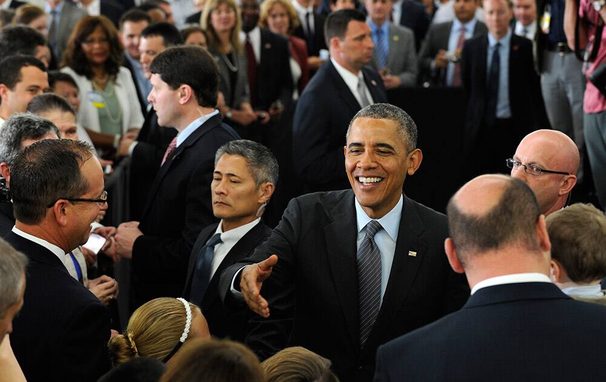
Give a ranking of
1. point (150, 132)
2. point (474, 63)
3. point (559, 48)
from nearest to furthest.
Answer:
point (150, 132), point (559, 48), point (474, 63)

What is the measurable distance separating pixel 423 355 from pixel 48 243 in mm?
1564

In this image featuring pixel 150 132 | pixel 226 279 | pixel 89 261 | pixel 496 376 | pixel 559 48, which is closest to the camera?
pixel 496 376

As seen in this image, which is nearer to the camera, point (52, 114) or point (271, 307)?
point (271, 307)

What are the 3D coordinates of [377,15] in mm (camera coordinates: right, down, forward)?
(836, -1976, 9250)

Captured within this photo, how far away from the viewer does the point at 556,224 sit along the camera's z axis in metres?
2.89

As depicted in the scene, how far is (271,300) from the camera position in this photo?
339 centimetres

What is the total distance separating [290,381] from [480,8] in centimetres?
945

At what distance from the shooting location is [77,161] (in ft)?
10.5

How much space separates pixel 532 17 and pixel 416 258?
21.8ft

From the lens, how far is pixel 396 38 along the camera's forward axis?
923cm

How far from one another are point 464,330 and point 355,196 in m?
1.30

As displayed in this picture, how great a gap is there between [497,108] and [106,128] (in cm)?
418

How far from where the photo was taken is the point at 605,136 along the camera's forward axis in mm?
5535

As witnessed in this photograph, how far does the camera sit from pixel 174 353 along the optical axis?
2.88 meters

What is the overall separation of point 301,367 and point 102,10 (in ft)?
25.2

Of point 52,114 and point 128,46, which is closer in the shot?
point 52,114

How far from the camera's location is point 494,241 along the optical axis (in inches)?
84.7

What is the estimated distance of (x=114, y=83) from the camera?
6.76m

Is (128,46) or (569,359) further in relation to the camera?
(128,46)

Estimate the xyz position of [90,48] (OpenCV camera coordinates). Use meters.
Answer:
(-1.73, -1.16, 6.68)

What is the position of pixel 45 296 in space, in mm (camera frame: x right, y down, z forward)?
(-887, 364, 2826)

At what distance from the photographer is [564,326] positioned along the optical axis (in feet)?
6.91
